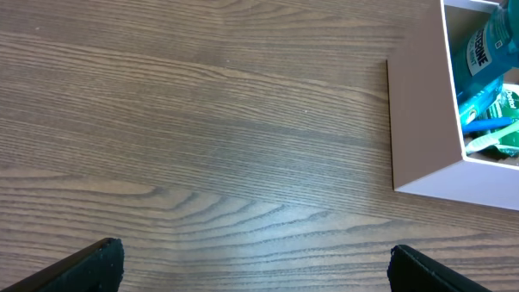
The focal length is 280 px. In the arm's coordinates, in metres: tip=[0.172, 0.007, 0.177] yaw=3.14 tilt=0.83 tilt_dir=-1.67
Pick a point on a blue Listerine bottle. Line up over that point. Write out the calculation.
Blue Listerine bottle: at (493, 52)
Spot straight below the gripper: (232, 260)
Gap right in the picture ~ 0.235 m
Gap up in the picture ~ 0.183 m
Picture right, in the arm's axes = (cos(yaw), sin(yaw)) = (cos(3.14), sin(3.14)) = (-1.000, 0.002)
Picture up, in the arm's axes = (-sin(yaw), cos(yaw)) = (-0.002, -1.000)
Move = gap right * picture right + gap up * picture up = 0.235 * (-1.000, 0.002) + 0.183 * (-0.002, -1.000) = (-0.235, -0.183) m
Goal = tip + move = (0.172, 0.007) + (-0.235, -0.183) = (-0.063, -0.176) m
Length of the move = sqrt((-0.235)**2 + (-0.183)**2) = 0.298 m
Lined up to begin with (within 0.02 m)? 0.298 >= 0.02, so no
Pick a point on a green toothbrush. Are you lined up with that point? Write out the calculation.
Green toothbrush: at (488, 140)
Spot straight below the gripper: (232, 260)
Gap right in the picture ~ 0.284 m
Gap up in the picture ~ 0.127 m
Picture right, in the arm's axes = (cos(yaw), sin(yaw)) = (cos(3.14), sin(3.14)) = (-1.000, 0.002)
Picture up, in the arm's axes = (-sin(yaw), cos(yaw)) = (-0.002, -1.000)
Move = gap right * picture right + gap up * picture up = 0.284 * (-1.000, 0.002) + 0.127 * (-0.002, -1.000) = (-0.284, -0.126) m
Goal = tip + move = (0.172, 0.007) + (-0.284, -0.126) = (-0.112, -0.119) m
Length of the move = sqrt((-0.284)**2 + (-0.126)**2) = 0.311 m
Lined up (within 0.02 m)? 0.311 >= 0.02, so no
